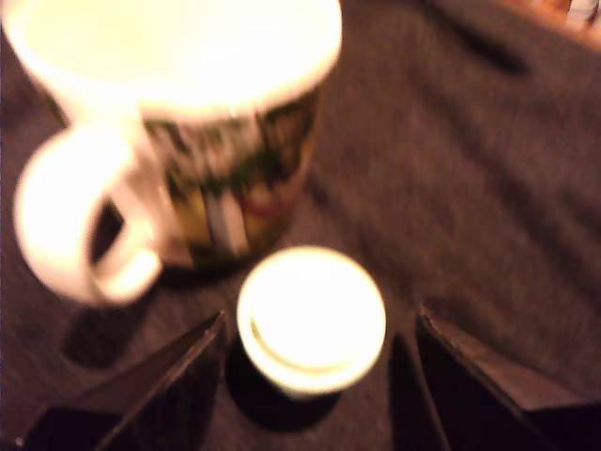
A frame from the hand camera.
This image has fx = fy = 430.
A string stretched from the table at x=487, y=188 to the coffee capsule at x=310, y=318 would measure 4.8in.
The camera's distance to the coffee capsule at x=310, y=318 comes out to 4.1in.
Between the table at x=487, y=188 and the coffee cup at x=188, y=122, the lens is nearest to the coffee cup.
The picture puts the spot at pixel x=84, y=55 at a depth of 4.5in.
From the camera's viewpoint, the closer of the spot at pixel x=554, y=81 and the spot at pixel x=126, y=160 is the spot at pixel x=126, y=160.
